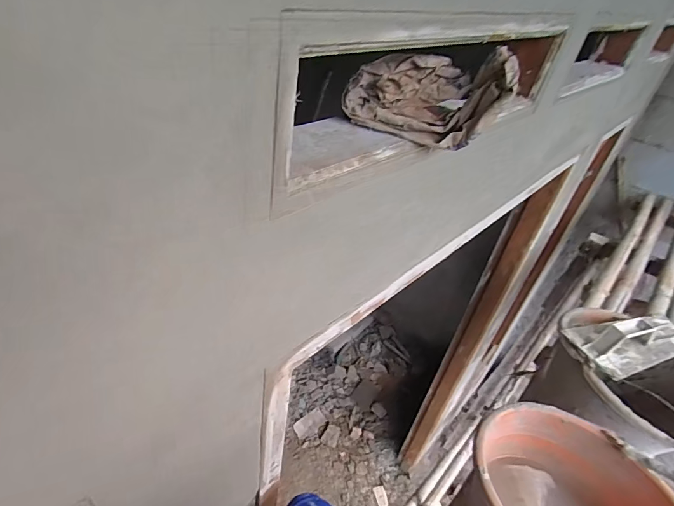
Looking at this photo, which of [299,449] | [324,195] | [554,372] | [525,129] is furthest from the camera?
[299,449]

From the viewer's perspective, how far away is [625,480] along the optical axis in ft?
1.96

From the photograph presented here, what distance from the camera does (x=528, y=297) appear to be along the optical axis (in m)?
2.34

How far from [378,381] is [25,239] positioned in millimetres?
2822

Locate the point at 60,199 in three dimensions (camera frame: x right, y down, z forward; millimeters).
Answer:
(-147, -28, 194)

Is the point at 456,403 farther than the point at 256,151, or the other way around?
the point at 456,403

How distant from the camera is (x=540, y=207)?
135.2 cm

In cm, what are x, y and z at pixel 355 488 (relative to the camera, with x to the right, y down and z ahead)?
(9.9, 136.8, 227.4)

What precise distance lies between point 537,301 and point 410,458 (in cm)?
116.9

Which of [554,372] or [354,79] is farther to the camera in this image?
[554,372]

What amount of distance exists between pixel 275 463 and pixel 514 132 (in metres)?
0.67

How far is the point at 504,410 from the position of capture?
64.3 centimetres

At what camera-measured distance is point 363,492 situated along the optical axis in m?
2.26

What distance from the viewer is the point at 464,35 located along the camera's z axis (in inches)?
16.46

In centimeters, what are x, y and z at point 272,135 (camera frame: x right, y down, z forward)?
(-4.9, -8.7, 28.4)

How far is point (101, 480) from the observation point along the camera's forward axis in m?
0.33

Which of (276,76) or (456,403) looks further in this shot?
(456,403)

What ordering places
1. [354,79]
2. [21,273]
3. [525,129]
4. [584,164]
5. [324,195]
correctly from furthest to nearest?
1. [584,164]
2. [525,129]
3. [354,79]
4. [324,195]
5. [21,273]

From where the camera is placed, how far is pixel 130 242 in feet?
0.77

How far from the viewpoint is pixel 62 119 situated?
18.3 cm

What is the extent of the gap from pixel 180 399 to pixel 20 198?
23.9cm

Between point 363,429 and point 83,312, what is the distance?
2.54 metres

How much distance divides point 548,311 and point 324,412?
1.52 metres
